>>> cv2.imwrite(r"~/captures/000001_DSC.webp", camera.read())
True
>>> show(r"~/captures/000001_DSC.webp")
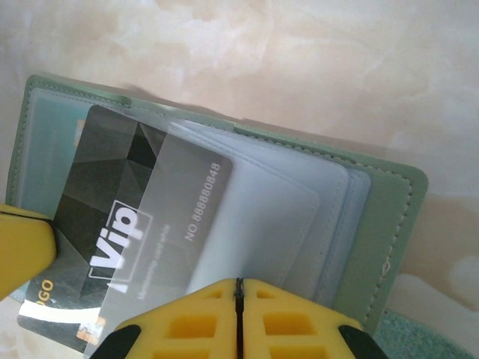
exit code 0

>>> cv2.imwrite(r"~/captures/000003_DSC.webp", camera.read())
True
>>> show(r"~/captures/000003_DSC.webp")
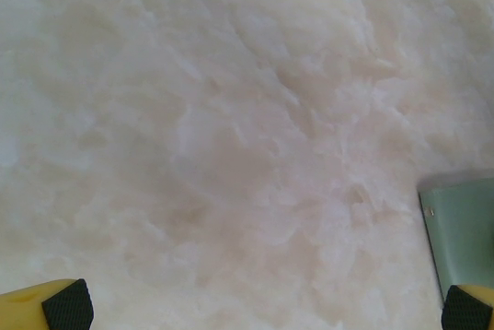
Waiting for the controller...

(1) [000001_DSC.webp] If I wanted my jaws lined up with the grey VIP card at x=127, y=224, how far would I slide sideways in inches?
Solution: 1.5 inches left
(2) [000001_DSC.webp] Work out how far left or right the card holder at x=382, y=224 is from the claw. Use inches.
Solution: 1.6 inches right
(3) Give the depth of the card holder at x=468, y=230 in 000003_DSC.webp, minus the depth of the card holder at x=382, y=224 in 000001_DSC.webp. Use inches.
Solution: 6.9 inches
